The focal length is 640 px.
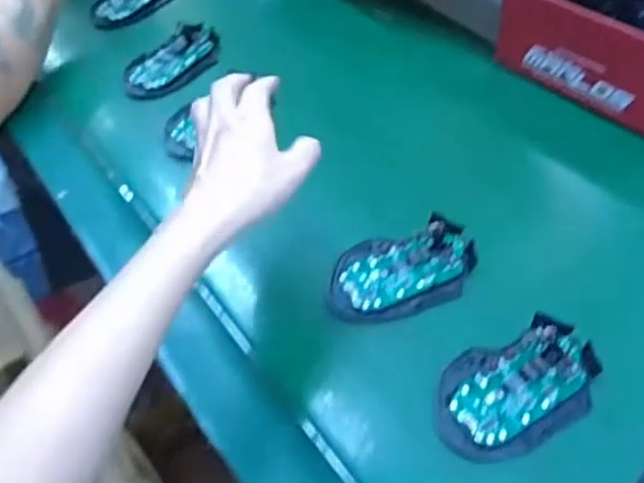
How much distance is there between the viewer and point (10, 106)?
65.2 centimetres

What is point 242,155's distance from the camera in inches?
15.32

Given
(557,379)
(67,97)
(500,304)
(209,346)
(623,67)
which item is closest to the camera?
(557,379)

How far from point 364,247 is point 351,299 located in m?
0.050

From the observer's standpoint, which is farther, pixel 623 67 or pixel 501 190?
pixel 501 190

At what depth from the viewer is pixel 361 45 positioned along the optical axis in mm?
691

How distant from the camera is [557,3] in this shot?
0.569 meters

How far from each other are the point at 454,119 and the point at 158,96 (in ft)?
0.987

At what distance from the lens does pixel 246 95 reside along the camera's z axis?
43.7 cm

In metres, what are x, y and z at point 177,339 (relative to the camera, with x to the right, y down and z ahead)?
(-0.106, 0.072, 0.477)

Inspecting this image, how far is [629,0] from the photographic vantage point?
682 millimetres

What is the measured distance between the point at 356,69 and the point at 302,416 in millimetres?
382

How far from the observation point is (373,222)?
628 mm

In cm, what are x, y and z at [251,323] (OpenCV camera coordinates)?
(-5.3, 6.2, 49.1)

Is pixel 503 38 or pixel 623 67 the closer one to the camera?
pixel 623 67

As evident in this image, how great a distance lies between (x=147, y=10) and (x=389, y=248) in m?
0.468

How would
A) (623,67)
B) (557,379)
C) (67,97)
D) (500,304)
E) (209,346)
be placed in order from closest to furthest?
(557,379) < (209,346) < (623,67) < (500,304) < (67,97)

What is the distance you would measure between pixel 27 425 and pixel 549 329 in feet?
1.048

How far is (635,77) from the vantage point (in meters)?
0.546

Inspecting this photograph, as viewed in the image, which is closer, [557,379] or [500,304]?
[557,379]

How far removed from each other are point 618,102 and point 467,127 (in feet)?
0.463

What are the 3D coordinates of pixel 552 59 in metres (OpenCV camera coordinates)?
(0.218, -0.172, 0.599)

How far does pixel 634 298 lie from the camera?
56.1 centimetres
